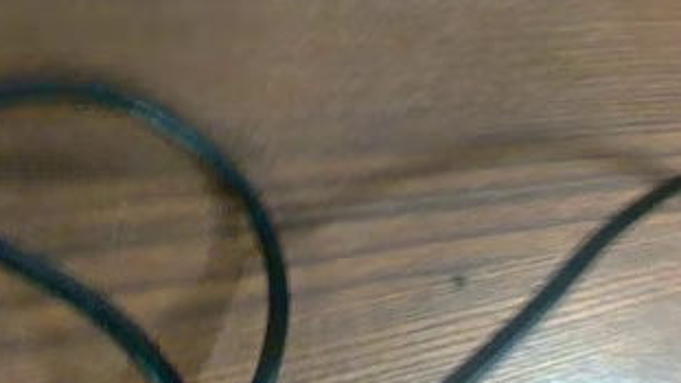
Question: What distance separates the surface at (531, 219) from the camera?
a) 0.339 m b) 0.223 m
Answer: b) 0.223 m

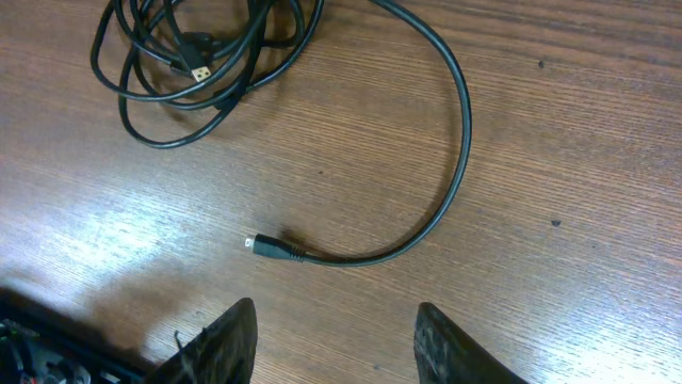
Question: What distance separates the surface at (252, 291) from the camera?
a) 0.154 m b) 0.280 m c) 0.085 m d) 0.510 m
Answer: b) 0.280 m

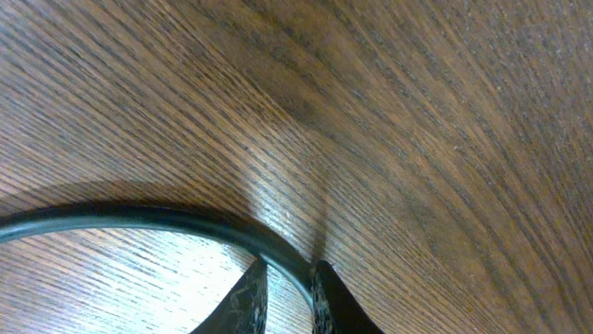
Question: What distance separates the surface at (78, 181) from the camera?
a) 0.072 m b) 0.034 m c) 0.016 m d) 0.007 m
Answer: a) 0.072 m

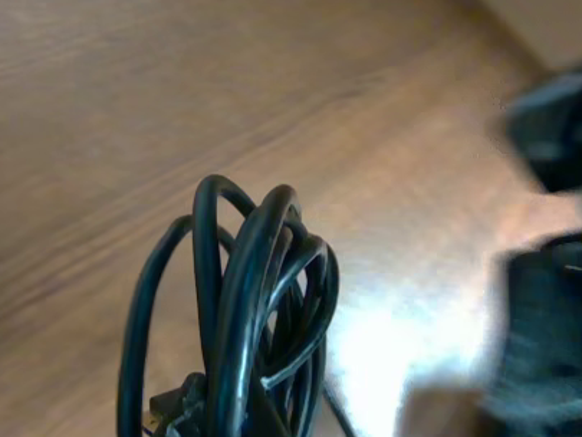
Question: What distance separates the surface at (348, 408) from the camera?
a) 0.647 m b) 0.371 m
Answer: b) 0.371 m

